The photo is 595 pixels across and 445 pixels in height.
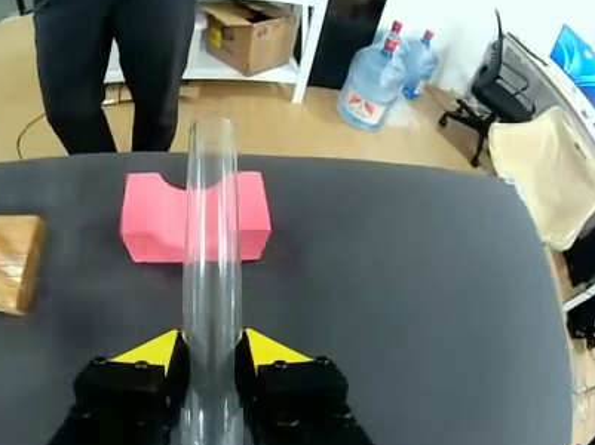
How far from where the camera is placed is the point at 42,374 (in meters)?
0.119

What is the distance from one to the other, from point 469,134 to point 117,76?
2124mm

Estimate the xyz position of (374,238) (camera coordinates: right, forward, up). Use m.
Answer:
(0.059, 0.234, -0.012)

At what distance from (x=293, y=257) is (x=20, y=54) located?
252.3 centimetres

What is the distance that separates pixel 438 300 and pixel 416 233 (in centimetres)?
5.8

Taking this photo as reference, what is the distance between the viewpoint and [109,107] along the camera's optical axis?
118.8cm

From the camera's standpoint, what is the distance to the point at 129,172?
8.13 inches

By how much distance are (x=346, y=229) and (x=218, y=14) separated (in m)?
1.260

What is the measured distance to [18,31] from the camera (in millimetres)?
1474

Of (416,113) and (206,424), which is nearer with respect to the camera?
(206,424)

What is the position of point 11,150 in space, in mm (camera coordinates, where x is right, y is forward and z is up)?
(-1288, 966, 345)

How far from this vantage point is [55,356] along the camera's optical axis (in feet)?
0.419

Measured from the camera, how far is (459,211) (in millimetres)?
281

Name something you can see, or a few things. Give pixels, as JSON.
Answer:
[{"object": "clear glass test tube", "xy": [209, 276]}]

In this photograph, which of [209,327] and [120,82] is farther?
[120,82]

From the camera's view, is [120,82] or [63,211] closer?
[63,211]

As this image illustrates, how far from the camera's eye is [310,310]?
190 mm

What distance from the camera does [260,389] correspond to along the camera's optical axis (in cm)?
7.2
